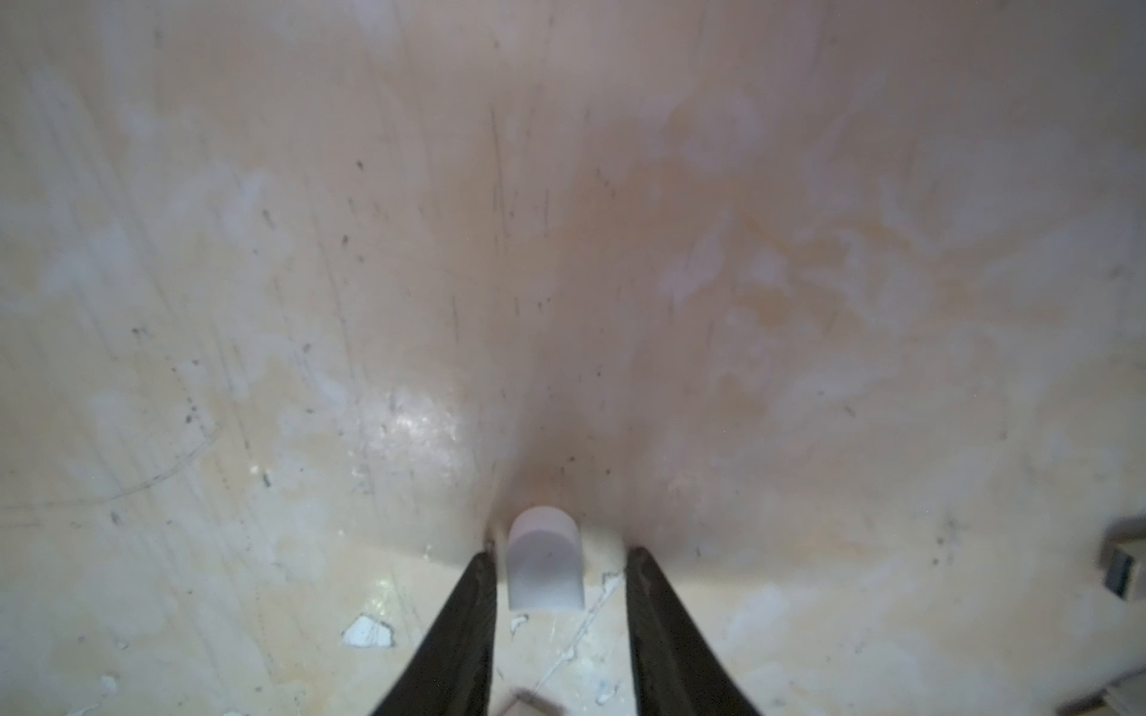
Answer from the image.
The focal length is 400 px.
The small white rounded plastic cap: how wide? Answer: around 1.7 cm
